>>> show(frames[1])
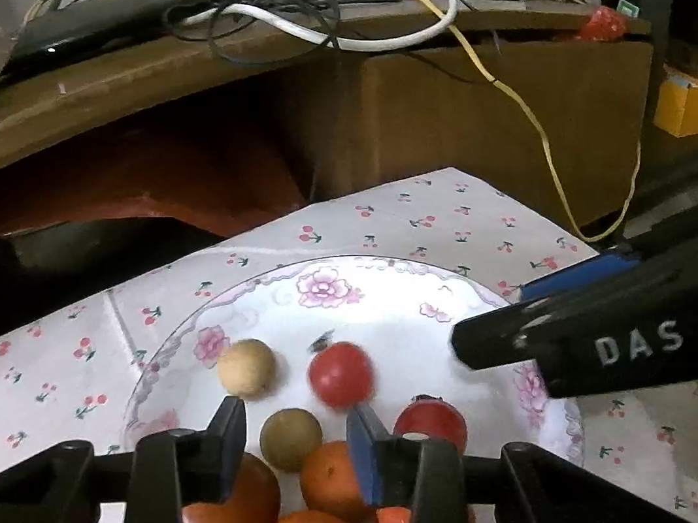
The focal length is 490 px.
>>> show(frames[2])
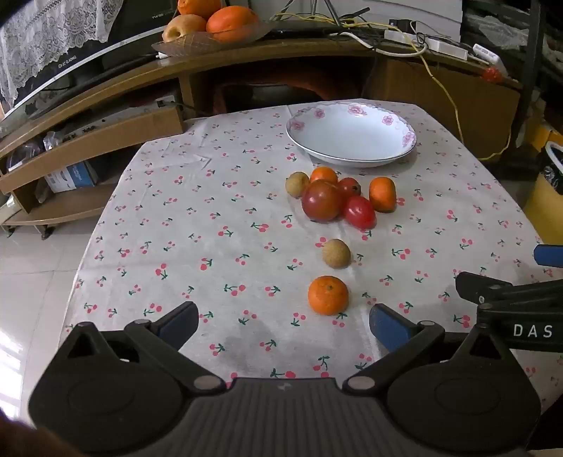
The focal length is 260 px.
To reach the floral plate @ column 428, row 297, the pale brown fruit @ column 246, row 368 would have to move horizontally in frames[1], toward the right.
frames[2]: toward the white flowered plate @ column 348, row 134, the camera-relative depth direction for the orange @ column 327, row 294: farther
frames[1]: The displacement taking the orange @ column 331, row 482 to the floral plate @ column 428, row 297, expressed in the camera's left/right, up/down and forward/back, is 0.053 meters right, 0.064 meters up and 0.072 meters forward.
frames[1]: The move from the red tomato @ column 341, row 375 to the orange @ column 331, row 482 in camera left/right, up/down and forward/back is 0.007 meters left, 0.031 meters down and 0.044 meters back.
